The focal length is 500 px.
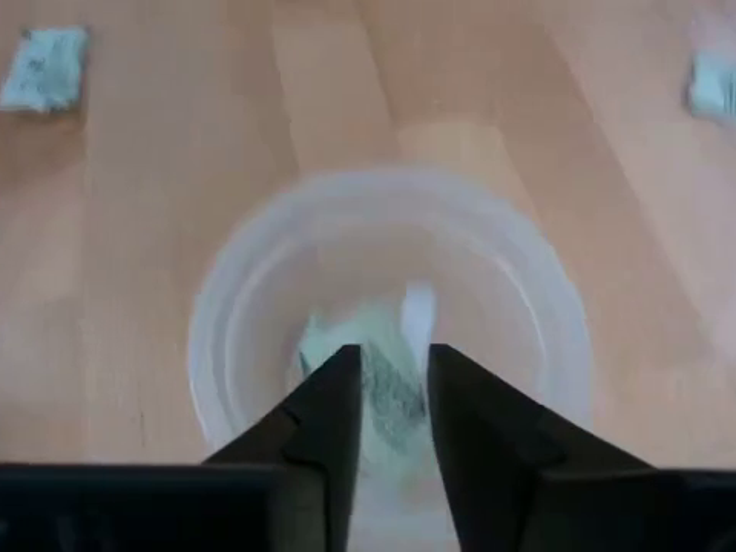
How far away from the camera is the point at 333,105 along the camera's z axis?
0.236 m

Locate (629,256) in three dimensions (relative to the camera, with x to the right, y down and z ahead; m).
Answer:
(0.106, -0.008, 0.205)

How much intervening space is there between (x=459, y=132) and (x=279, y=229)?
11.6cm

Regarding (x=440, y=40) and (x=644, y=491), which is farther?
(x=440, y=40)

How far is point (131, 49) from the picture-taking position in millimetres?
249

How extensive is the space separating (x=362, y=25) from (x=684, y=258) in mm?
189

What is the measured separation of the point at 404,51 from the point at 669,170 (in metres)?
0.136

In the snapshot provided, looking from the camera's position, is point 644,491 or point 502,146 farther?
point 502,146

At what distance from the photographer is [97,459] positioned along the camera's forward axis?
0.167 meters

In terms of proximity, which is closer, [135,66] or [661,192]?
[661,192]

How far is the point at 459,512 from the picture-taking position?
0.273 ft

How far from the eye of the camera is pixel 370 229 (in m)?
0.165

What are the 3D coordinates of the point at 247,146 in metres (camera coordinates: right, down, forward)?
(-0.055, -0.059, 0.224)

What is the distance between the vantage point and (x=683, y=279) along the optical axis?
201mm

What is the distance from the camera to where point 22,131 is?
8.90 inches

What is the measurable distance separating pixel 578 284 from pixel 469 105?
0.099 metres

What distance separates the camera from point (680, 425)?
0.581 ft

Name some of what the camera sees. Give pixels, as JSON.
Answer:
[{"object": "wide clear whitish plastic bin", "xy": [233, 276]}]
